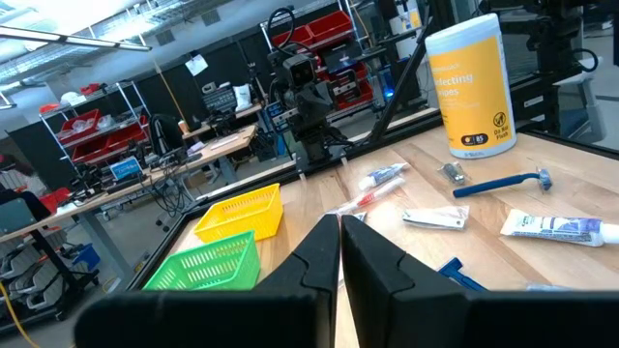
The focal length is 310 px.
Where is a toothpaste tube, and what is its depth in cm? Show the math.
Pixel: (585, 231)
Endpoints: (559, 240), (562, 217)
Apparent span = √((562 - 559)² + (240 - 217)²) = 23 px
Physical span ≈ 2.3 cm
Distance = focal length · physical span / apparent span = 310 · 2.3 / 23 = 31.0 cm
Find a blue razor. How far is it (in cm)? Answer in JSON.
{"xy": [543, 175], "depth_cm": 38.7}
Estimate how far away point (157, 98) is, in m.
4.628
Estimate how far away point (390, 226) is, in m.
0.442
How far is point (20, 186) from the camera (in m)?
2.395
